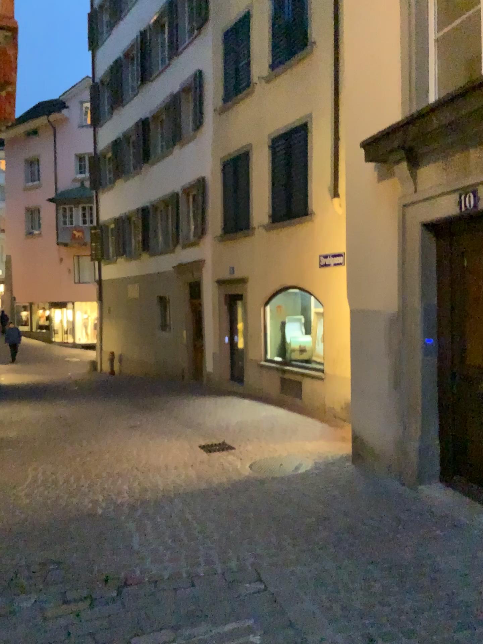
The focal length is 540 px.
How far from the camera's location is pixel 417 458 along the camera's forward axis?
4.81 metres

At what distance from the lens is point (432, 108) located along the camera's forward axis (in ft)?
13.3

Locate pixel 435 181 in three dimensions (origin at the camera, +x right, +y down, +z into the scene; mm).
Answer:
(1600, -1099, 4406)

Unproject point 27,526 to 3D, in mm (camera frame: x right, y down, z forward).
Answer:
(-1625, 1610, 4094)

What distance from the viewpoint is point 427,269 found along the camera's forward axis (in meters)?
4.68

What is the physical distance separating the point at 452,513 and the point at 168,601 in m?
2.31

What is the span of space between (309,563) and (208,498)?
147 centimetres

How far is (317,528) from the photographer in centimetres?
387

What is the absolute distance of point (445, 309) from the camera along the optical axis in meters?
4.65

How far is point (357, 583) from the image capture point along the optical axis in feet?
9.93

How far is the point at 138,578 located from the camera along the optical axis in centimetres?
319

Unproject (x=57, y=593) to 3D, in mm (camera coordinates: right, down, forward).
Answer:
(-1037, 1583, 3045)

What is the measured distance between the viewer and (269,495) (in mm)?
4621

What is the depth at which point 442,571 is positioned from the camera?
3.13 metres
